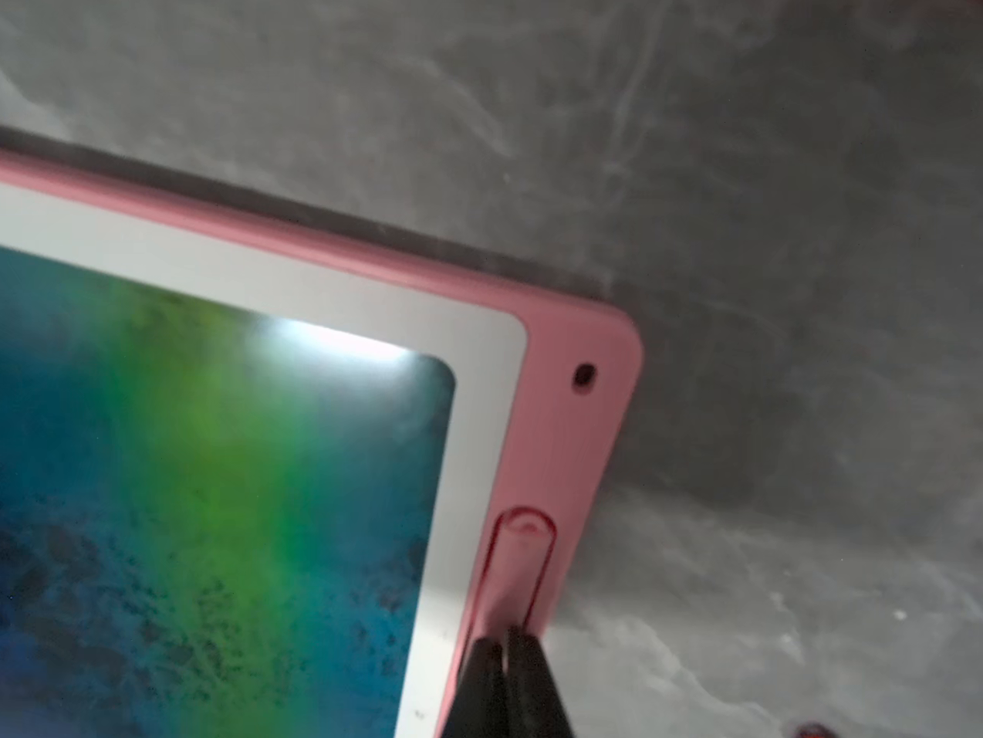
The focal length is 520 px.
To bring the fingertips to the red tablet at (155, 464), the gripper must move 0.056 metres to the left, 0.035 metres up and 0.011 metres forward.
